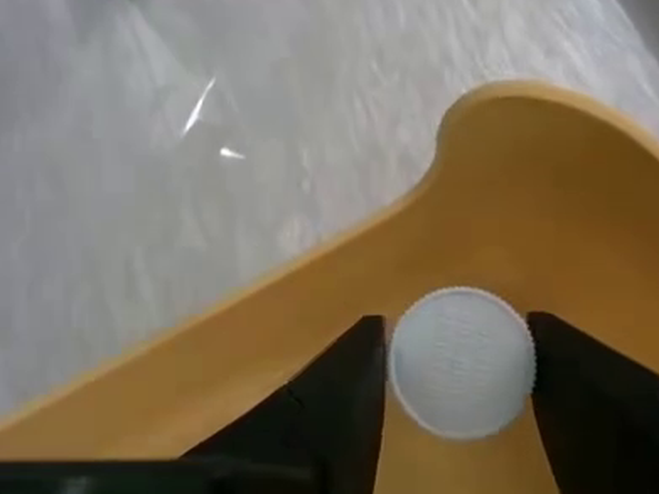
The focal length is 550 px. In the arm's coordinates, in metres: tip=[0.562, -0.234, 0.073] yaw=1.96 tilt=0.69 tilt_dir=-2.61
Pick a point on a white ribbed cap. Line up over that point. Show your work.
White ribbed cap: pixel (460, 358)
Going straight down, the gripper lands at: (466, 346)
Gap right in the image ≈ -0.001 m
Gap up in the image ≈ -0.005 m
Image right, in the arm's axes = (cos(yaw), sin(yaw)) = (cos(1.96), sin(1.96)) = (-0.379, 0.925)
Image up, in the arm's axes = (-sin(yaw), cos(yaw)) = (-0.925, -0.379)
Move = gap right * image right + gap up * image up = -0.001 * (-0.379, 0.925) + (-0.005) * (-0.925, -0.379) = (0.005, 0.001) m
Goal = tip + move = (0.562, -0.234) + (0.005, 0.001) = (0.567, -0.233) m
Length of the move = sqrt(0.005^2 + 0.001^2) = 0.005 m
Lined up before the move (within 0.02 m)? 0.005 < 0.02, so yes
